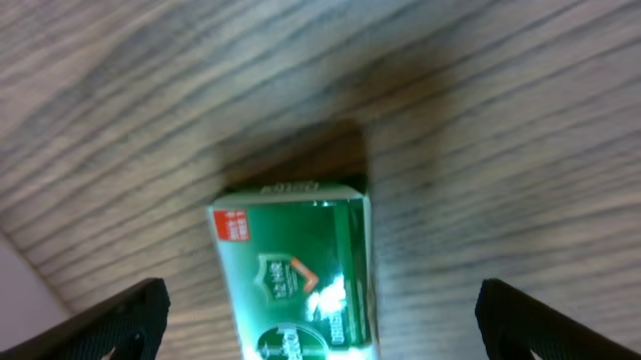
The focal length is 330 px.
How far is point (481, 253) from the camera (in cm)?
13.2
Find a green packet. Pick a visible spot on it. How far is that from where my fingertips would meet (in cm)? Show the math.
Where the fingertips would meet: pixel (316, 297), depth ≈ 9.5 cm
Green packet: pixel (292, 226), depth ≈ 10.6 cm
Forward = object depth - fingertip depth = 10.6 - 9.5 = 1.1 cm
Right of the fingertips ≈ -0.8 cm
Down from the fingertips ≈ -1.9 cm
Total distance = √(forward² + right² + down²) = √(1.1² + (-0.8)² + (-1.9)²) = 2.3 cm
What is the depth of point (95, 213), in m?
0.144
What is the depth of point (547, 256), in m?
0.130
